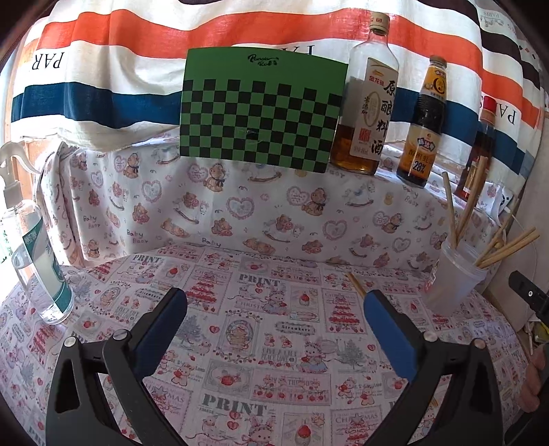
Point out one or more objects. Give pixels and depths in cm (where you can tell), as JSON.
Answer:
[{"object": "loose chopstick", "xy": [355, 283], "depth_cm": 28.5}, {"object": "spray bottle", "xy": [38, 254]}, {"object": "cup", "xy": [453, 278]}, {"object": "green checkered box", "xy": [261, 113], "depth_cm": 19.7}]

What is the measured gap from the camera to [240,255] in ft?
1.03

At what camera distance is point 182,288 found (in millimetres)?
237

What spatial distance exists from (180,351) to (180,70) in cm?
35.8

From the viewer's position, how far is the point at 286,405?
136mm

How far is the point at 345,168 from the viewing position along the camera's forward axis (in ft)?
0.87

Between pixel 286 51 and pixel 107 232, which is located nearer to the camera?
pixel 286 51

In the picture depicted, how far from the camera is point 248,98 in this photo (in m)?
0.19

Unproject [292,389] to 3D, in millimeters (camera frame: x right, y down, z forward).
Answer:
(17, 145, 151)

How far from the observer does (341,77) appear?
0.553ft

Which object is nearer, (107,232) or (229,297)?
(229,297)

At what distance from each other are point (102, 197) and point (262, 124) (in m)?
0.30

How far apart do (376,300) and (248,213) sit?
0.695ft

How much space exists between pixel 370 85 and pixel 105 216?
1.514 ft

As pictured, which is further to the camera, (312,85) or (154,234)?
(154,234)

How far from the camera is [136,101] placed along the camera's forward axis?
0.21 m

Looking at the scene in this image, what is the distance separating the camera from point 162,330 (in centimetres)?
7.6

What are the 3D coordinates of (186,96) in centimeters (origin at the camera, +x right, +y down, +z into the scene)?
(-9.6, -14.7, 18.4)
